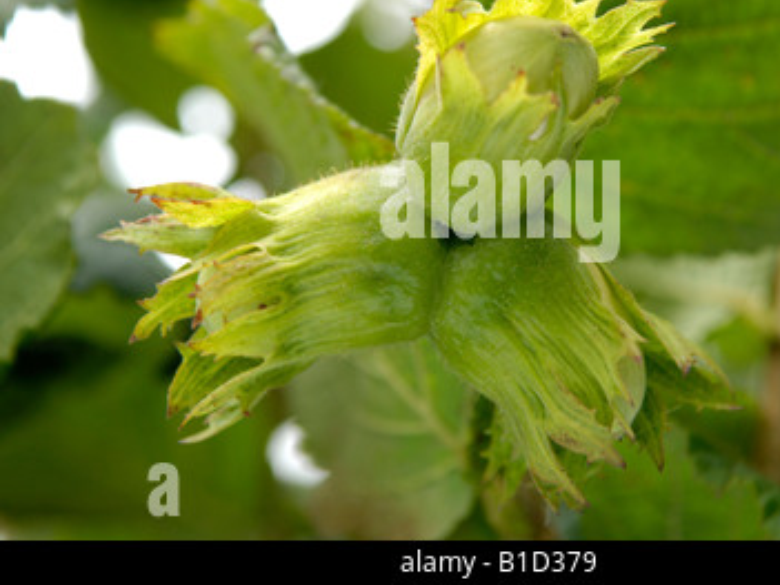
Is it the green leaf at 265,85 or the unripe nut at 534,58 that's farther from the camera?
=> green leaf
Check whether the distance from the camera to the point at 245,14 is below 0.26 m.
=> yes
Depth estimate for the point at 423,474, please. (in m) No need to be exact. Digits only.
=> 0.22
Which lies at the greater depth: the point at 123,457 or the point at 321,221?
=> point at 123,457
